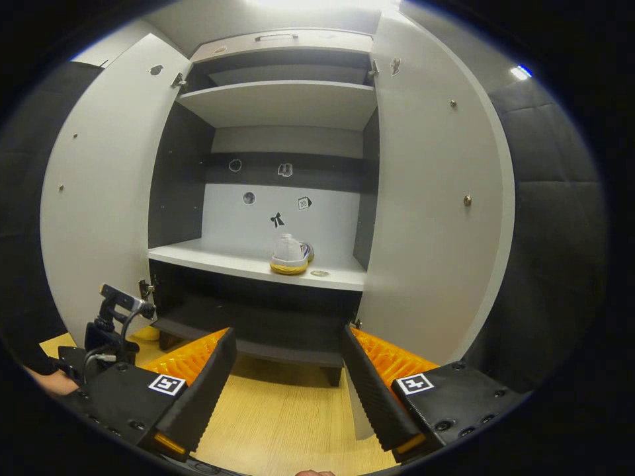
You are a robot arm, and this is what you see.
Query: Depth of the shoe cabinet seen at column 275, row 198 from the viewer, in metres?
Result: Approximately 0.599 m.
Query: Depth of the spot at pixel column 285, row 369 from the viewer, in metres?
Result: Approximately 0.412 m.
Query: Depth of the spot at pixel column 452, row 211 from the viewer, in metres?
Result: Approximately 0.141 m.
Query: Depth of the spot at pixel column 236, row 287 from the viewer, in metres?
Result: Approximately 0.593 m.
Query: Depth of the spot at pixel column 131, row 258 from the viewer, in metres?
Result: Approximately 0.295 m.
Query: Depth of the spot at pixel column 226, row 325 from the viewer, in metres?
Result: Approximately 0.407 m.
